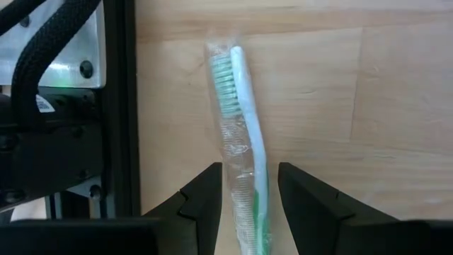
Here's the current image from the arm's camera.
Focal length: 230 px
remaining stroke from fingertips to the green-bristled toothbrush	21 mm
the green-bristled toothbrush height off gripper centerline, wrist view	47 mm up
